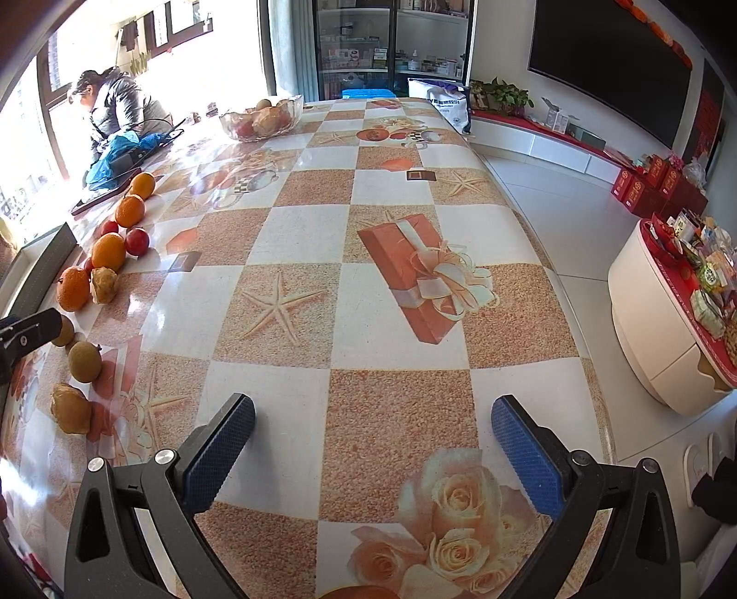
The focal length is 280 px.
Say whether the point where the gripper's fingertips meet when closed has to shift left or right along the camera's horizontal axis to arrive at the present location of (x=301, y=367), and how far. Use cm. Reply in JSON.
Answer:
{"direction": "left", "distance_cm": 3.3}

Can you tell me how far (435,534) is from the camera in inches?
3.14

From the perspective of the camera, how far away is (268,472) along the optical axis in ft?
0.314

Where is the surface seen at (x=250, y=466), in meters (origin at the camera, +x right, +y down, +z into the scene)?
(-0.049, 0.062, 0.096)

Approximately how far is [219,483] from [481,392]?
10.9cm

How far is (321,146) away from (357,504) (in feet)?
1.081

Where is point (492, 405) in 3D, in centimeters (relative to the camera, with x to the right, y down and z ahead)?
(5.1, 3.9, 10.9)

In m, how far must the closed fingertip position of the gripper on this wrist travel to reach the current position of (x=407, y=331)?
0.033

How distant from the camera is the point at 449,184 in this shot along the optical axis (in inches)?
8.54

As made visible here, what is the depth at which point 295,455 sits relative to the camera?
0.330 ft

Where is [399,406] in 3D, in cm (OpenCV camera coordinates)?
(1.2, 3.8, 11.3)

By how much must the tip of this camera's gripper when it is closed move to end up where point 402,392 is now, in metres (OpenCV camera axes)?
(0.012, -0.004, -0.013)

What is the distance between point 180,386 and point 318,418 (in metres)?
0.074

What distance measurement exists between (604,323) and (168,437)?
3.952 feet

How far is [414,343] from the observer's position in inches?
5.12

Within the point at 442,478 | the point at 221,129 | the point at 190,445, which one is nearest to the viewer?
the point at 190,445

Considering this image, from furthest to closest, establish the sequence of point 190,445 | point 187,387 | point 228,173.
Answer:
point 228,173 > point 187,387 > point 190,445

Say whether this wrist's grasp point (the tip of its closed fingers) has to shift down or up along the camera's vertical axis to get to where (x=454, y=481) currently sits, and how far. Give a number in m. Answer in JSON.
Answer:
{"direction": "down", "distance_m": 0.027}

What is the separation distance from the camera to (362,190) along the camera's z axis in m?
0.214

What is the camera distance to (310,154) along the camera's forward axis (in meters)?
0.267

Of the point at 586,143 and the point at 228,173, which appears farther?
the point at 586,143

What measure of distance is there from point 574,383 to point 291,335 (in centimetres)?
14.2

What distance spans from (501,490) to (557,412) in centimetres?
4.4

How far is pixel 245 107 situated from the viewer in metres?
0.324

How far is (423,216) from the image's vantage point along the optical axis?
189mm

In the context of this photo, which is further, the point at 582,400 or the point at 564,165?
the point at 564,165

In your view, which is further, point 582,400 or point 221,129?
point 221,129
